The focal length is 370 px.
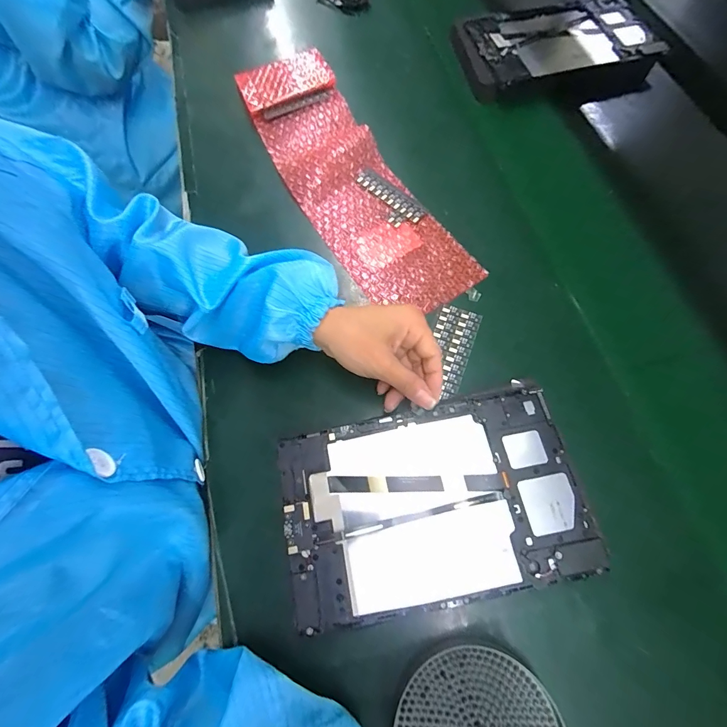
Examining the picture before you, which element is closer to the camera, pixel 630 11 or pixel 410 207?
pixel 410 207

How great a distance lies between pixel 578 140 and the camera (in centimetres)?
47.7

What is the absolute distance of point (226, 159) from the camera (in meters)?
0.491

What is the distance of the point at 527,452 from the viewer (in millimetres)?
308

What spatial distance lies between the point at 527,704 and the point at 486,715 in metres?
0.029

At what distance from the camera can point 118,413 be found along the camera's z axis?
245 millimetres

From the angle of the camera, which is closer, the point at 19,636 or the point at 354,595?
the point at 19,636

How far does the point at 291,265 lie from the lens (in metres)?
0.299

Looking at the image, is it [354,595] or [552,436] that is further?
[552,436]

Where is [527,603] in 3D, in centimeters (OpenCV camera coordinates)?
(12.9, 18.9, 28.9)

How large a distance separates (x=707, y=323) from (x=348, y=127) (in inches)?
18.01

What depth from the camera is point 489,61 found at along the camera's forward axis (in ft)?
1.562

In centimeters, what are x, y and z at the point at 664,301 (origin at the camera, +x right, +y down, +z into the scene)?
(31.0, -6.4, 37.7)

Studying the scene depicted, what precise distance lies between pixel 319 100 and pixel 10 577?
550mm

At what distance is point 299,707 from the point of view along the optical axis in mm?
239

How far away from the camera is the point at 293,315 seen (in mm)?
287

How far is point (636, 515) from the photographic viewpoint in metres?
0.301

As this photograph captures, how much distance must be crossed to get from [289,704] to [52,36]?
853 millimetres

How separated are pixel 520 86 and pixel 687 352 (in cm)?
36.9

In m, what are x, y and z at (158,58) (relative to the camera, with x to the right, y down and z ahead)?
(-0.406, -0.603, 0.726)

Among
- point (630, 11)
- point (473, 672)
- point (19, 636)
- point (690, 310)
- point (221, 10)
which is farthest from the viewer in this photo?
point (221, 10)

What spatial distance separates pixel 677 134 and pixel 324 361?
1.763 feet

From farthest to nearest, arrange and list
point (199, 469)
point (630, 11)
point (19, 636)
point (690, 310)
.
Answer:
1. point (630, 11)
2. point (690, 310)
3. point (199, 469)
4. point (19, 636)
